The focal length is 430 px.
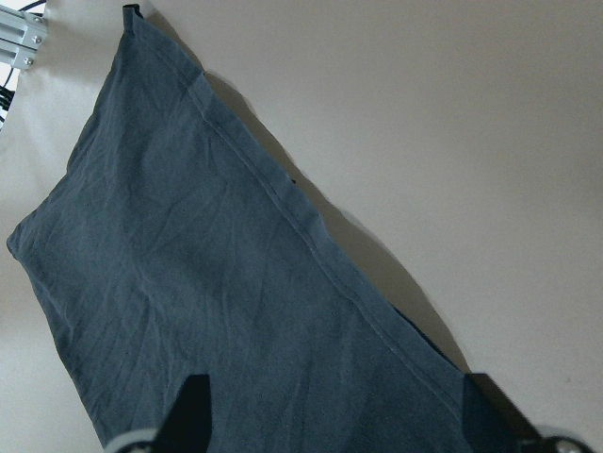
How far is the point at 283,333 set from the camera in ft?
1.01

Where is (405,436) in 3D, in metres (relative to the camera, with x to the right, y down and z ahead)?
(0.059, 0.120, 0.246)

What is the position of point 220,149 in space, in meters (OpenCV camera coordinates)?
(-0.071, -0.065, 0.378)

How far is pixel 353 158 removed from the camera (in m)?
0.30

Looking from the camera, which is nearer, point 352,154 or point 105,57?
point 352,154

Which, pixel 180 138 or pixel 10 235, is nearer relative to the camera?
pixel 180 138

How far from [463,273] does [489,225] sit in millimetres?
31

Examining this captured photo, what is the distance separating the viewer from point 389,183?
0.932 feet

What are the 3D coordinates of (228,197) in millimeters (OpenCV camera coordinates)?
(-61, -23, 363)

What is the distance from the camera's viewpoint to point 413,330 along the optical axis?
252 mm

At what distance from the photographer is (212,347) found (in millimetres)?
343

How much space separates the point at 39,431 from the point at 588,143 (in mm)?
632

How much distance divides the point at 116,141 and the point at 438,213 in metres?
0.38

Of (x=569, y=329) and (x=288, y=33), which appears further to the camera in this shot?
(x=288, y=33)

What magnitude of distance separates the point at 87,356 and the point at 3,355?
27.5 cm

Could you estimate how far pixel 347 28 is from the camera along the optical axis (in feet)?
1.06

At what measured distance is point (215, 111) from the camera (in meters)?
0.39

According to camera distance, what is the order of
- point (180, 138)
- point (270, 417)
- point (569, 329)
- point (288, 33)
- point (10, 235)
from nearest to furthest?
point (569, 329), point (270, 417), point (288, 33), point (180, 138), point (10, 235)

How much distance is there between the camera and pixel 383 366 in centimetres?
26.1

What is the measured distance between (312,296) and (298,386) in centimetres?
6.1

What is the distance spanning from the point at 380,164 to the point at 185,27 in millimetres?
280

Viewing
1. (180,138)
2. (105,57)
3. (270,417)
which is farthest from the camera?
(105,57)

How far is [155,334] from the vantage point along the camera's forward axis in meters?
0.39
